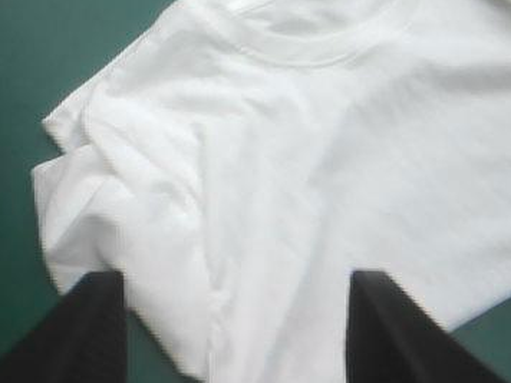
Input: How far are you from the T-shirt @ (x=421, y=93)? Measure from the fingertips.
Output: Estimated at 39.5 cm.
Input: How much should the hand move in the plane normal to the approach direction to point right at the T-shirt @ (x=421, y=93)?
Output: It's 13.0 cm right and 7.6 cm down in the gripper's frame.
